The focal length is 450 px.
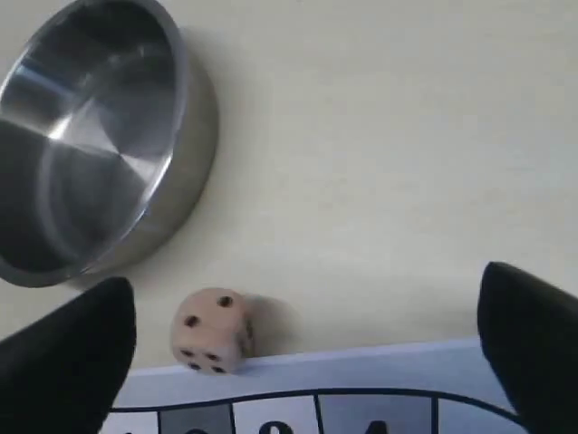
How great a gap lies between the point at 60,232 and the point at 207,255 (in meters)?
0.12

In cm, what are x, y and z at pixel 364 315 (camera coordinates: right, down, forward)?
(3.3, 4.3, 19.9)

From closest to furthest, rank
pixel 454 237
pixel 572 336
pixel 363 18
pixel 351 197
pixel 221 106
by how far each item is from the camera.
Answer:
pixel 572 336 < pixel 454 237 < pixel 351 197 < pixel 363 18 < pixel 221 106

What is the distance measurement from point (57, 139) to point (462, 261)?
0.954 feet

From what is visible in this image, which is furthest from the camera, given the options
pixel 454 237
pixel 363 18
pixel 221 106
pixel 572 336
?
pixel 221 106

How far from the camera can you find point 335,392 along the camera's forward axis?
0.20 meters

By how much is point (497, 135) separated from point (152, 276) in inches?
7.65

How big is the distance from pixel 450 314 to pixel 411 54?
147 mm

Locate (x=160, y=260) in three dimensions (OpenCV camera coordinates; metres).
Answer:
(-0.074, 0.025, 0.260)

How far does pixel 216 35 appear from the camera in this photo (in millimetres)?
284

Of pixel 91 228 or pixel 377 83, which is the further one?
pixel 91 228

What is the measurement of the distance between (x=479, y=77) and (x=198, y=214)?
160mm

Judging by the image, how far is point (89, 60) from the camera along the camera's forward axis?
1.049ft

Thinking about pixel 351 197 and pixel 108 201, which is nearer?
pixel 351 197

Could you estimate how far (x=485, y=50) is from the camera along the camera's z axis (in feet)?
0.66

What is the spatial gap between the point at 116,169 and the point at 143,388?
21.8 centimetres

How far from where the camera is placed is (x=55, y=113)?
1.083 ft

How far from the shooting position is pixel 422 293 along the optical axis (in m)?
0.19

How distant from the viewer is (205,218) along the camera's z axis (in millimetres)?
252

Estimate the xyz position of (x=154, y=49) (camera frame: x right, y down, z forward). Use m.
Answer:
(-0.089, -0.111, 0.294)

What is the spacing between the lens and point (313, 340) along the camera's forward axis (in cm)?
20.7

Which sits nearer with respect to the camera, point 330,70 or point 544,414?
point 544,414

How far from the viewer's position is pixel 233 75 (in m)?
0.27
